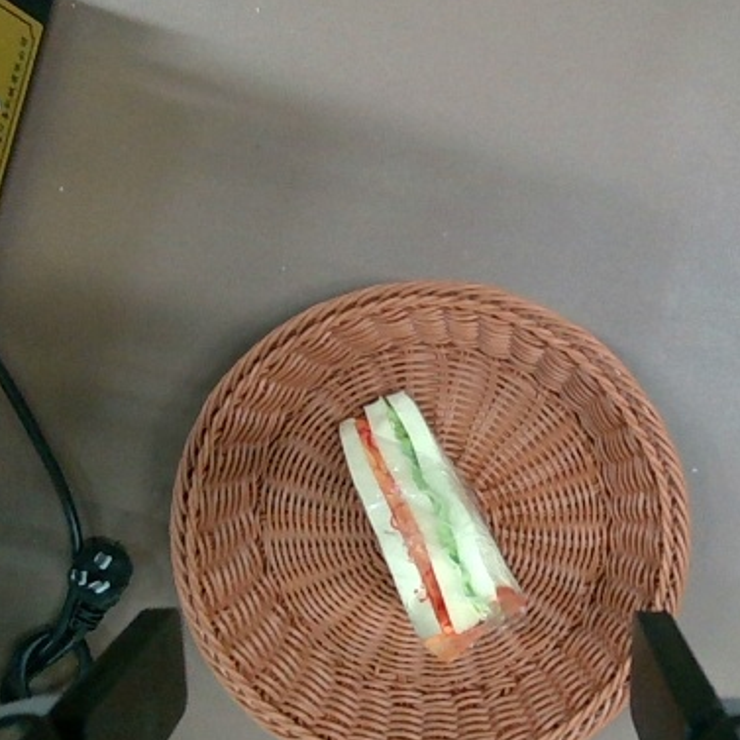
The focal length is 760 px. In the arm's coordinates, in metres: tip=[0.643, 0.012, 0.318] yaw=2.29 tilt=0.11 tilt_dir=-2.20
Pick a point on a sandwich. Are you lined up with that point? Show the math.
Sandwich: pixel (428, 521)
Spot straight below the gripper: (461, 435)
Error right in the picture ≈ -0.015 m
Error up in the picture ≈ -0.034 m
Picture right, in the arm's axes = (cos(yaw), sin(yaw)) = (cos(2.29), sin(2.29)) = (-0.659, 0.752)
Picture up, in the arm's axes = (-sin(yaw), cos(yaw)) = (-0.752, -0.659)
Move = error right * picture right + error up * picture up = -0.015 * (-0.659, 0.752) + (-0.034) * (-0.752, -0.659) = (0.035, 0.011) m
New position = tip + move = (0.643, 0.012) + (0.035, 0.011) = (0.678, 0.023) m
Distance to move = sqrt(0.035^2 + 0.011^2) = 0.037 m
Lined up (within 0.02 m)? 0.037 >= 0.02, so no
